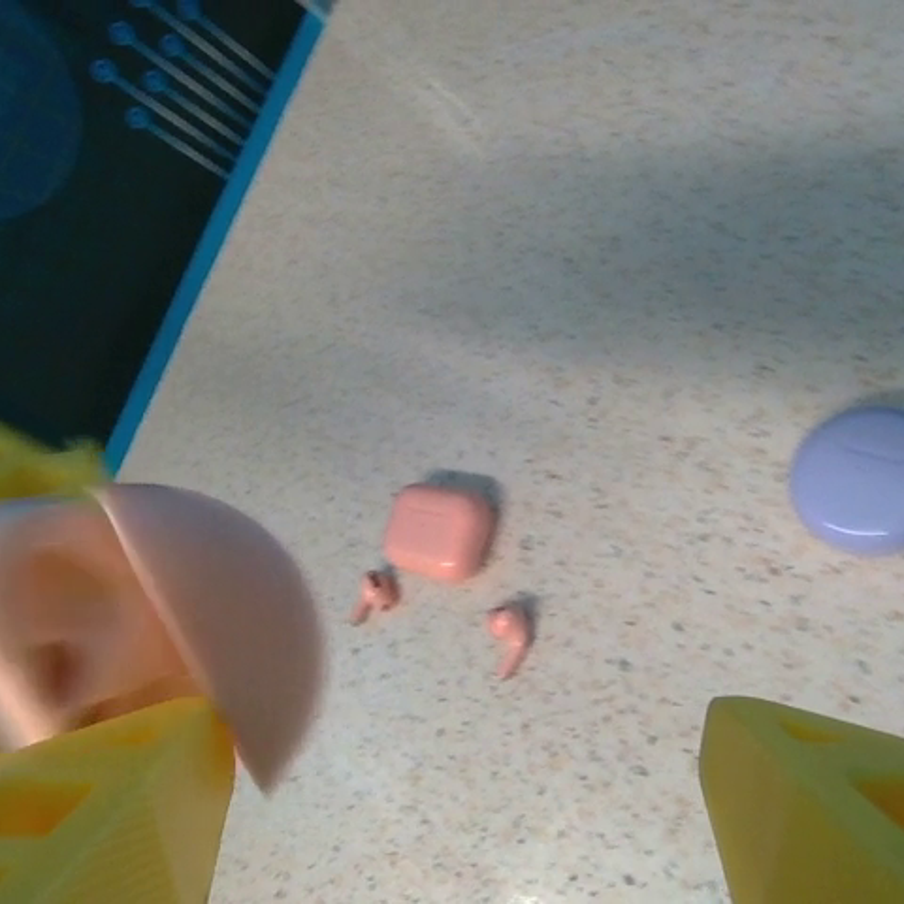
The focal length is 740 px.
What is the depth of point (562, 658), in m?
0.304
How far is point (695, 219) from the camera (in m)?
0.331
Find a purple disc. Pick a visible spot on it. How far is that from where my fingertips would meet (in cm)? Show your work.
Where the fingertips would meet: at (465, 733), depth ≈ 9.3 cm
Purple disc: at (876, 475), depth ≈ 23.0 cm
Forward = object depth − fingertip depth = 23.0 − 9.3 = 13.7 cm
Right of the fingertips ≈ 13.1 cm
Down from the fingertips ≈ -3.0 cm
Total distance = √(forward² + right² + down²) = √(13.7² + 13.1² + (-3.0)²) = 19.2 cm
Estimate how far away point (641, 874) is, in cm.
25.6
